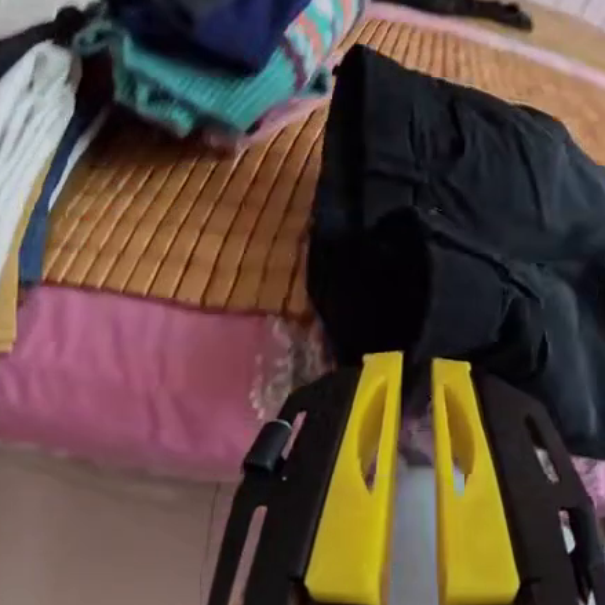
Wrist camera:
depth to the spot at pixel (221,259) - 36.1 cm
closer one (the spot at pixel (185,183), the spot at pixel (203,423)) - The spot at pixel (203,423)
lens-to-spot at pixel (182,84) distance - 34.9 cm
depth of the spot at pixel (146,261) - 36.5 cm
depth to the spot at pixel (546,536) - 5.3 cm
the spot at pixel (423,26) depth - 81.1 cm
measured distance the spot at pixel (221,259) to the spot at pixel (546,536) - 34.0 cm
